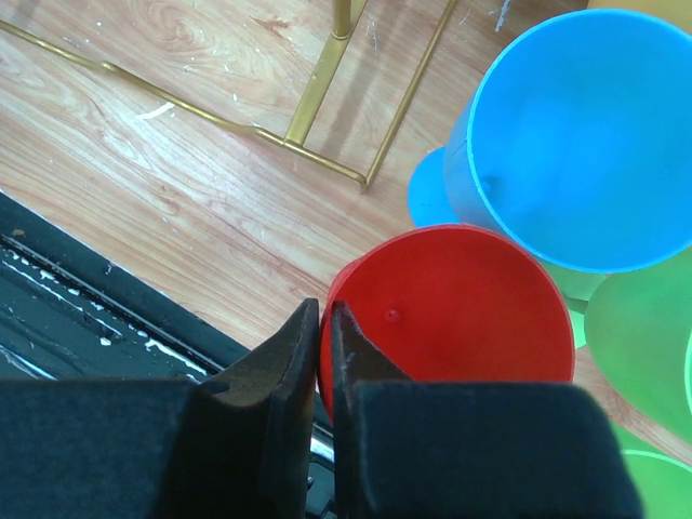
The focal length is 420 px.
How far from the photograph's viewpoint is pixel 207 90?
0.964ft

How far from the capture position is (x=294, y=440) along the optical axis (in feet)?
0.253

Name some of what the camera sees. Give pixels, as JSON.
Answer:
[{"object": "blue glass", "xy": [584, 140]}, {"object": "red wine glass", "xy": [465, 313]}]

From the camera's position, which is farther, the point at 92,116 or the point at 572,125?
the point at 92,116

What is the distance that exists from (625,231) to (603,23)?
6.9cm

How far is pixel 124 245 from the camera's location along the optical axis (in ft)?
0.983

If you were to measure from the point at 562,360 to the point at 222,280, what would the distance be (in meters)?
0.228

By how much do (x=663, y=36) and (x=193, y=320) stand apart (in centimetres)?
29.7

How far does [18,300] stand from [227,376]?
1.009 feet

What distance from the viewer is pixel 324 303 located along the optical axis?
0.980 ft

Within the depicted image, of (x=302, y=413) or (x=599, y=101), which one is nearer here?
(x=302, y=413)

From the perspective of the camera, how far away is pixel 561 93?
0.174m

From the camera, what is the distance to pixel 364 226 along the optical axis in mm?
296

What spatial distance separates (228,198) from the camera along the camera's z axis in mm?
297

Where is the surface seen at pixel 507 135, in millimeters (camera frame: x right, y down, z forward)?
(84, -61, 212)

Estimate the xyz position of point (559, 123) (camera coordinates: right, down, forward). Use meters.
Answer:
(0.099, -0.061, 0.191)

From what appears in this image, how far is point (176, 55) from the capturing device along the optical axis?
0.293 meters
